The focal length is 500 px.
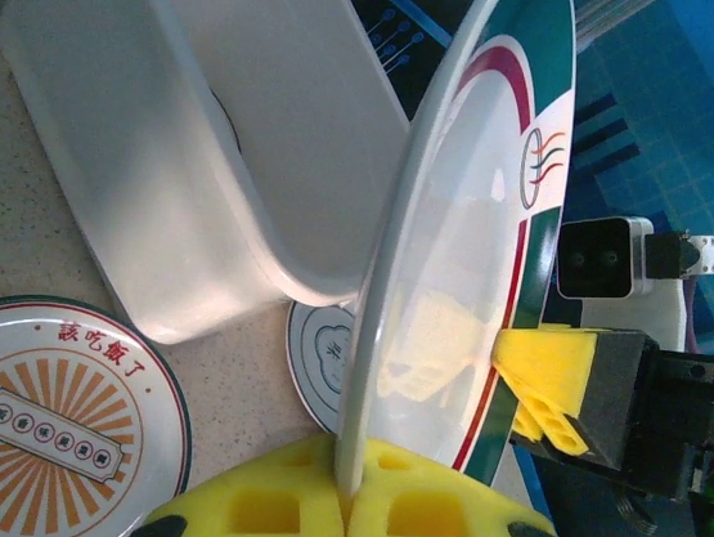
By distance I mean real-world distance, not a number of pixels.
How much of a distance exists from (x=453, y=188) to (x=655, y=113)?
2.370 ft

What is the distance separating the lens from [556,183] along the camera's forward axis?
7.89 inches

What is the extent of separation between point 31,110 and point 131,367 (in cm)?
19.8

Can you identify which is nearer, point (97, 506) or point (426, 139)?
point (426, 139)

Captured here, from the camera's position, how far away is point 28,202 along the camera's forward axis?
333 mm

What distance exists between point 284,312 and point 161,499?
208 millimetres

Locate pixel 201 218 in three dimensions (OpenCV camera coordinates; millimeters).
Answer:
(-83, -27, 266)

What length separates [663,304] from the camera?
0.251 meters

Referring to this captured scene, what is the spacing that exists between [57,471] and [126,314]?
0.106 meters

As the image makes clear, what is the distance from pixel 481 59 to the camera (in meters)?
0.127

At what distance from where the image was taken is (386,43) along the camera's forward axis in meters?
0.723

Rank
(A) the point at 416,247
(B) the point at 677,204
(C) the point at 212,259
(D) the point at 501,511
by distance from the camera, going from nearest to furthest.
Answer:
(D) the point at 501,511
(A) the point at 416,247
(C) the point at 212,259
(B) the point at 677,204

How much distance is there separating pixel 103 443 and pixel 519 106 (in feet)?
0.991

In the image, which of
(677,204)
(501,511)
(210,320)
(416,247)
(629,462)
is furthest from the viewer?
(677,204)

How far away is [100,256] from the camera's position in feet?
1.106

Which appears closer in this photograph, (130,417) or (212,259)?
(212,259)

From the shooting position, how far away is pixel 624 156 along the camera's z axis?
0.744 metres

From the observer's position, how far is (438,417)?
0.575 feet

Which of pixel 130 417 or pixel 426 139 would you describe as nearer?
pixel 426 139

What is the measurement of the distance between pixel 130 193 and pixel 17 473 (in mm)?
170

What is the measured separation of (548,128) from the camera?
180 mm

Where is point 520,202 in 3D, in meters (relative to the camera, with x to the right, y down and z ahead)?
(0.062, -0.025, 0.192)

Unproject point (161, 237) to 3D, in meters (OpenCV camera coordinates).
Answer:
(-0.116, -0.018, 0.293)
